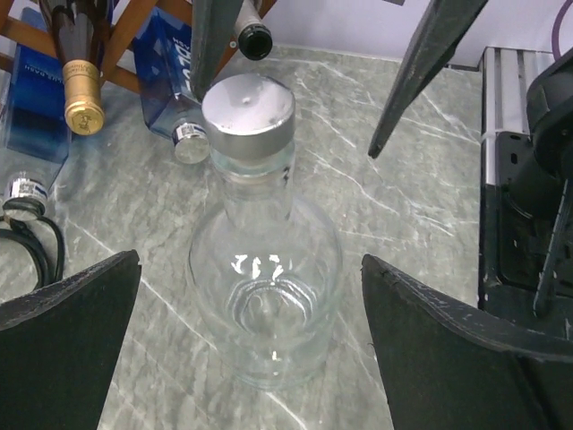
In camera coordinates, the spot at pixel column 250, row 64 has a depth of 569 mm.
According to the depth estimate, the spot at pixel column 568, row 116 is 289 mm from the camera.
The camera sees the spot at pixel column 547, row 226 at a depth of 375 mm.
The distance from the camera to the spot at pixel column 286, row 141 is 136 mm.
